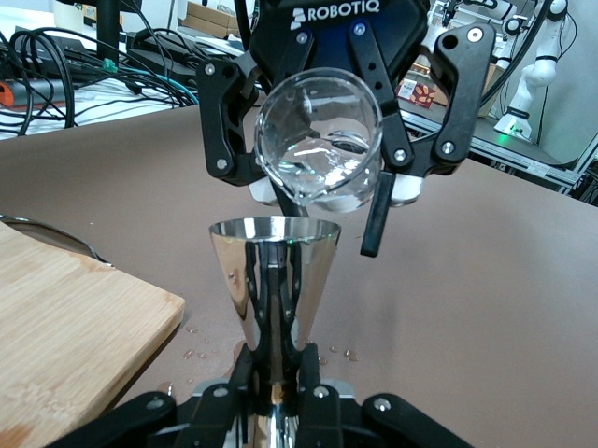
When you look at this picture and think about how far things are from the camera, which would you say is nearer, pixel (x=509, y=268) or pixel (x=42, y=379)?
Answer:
Pixel (x=42, y=379)
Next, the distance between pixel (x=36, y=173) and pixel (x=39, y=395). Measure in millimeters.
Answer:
268 mm
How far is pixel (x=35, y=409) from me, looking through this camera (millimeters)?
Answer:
161 mm
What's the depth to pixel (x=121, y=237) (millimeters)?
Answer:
308 mm
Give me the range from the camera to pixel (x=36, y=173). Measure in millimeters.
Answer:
353 mm
